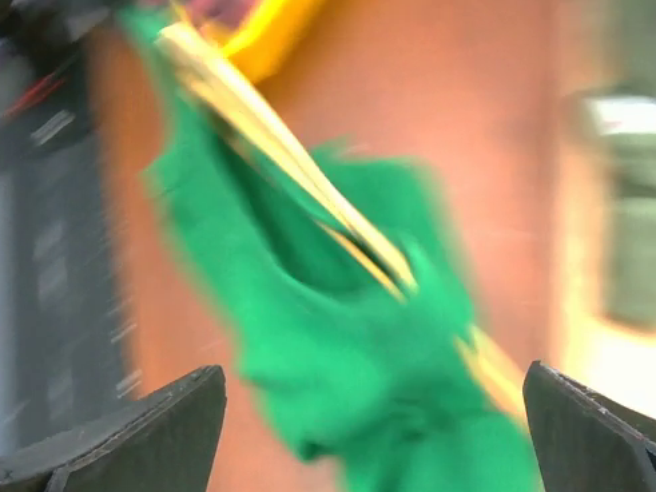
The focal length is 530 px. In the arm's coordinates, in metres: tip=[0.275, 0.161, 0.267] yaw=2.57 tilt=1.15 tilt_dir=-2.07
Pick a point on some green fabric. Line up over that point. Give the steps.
Green fabric: pixel (408, 405)
Going straight down, the gripper lands at: (426, 423)
Error right in the picture ~ -0.010 m
Error up in the picture ~ 0.010 m
Picture right, in the arm's axes = (cos(yaw), sin(yaw)) = (cos(2.57), sin(2.57)) = (-0.841, 0.541)
Picture up, in the arm's axes = (-sin(yaw), cos(yaw)) = (-0.541, -0.841)
Move = error right * picture right + error up * picture up = -0.010 * (-0.841, 0.541) + 0.010 * (-0.541, -0.841) = (0.003, -0.014) m
Goal = tip + move = (0.275, 0.161) + (0.003, -0.014) = (0.278, 0.147) m
Length of the move = sqrt(0.003**2 + (-0.014)**2) = 0.014 m
Lined up before moving (within 0.02 m)? 0.014 < 0.02, so yes
